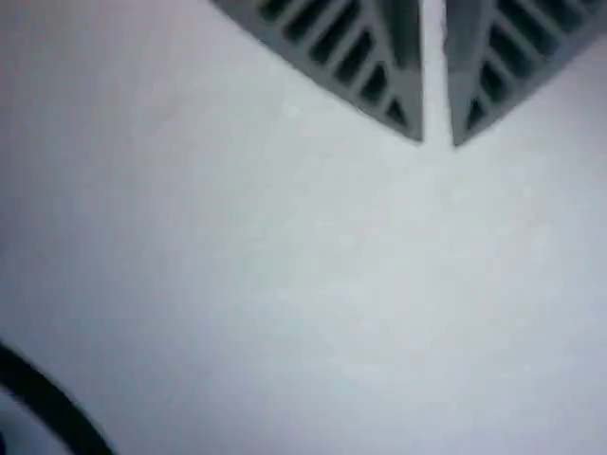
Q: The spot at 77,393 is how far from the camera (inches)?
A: 6.2 inches
